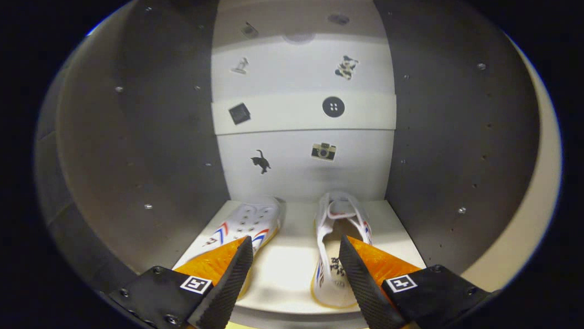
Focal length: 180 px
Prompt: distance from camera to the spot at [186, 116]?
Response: It's 23.8 cm away.

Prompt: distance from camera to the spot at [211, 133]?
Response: It's 31.6 cm away.

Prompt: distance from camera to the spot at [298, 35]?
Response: It's 25.0 cm away.

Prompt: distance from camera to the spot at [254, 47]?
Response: It's 26.6 cm away.

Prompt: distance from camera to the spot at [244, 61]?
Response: It's 27.8 cm away.

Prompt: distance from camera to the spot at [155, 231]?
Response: It's 15.8 cm away.

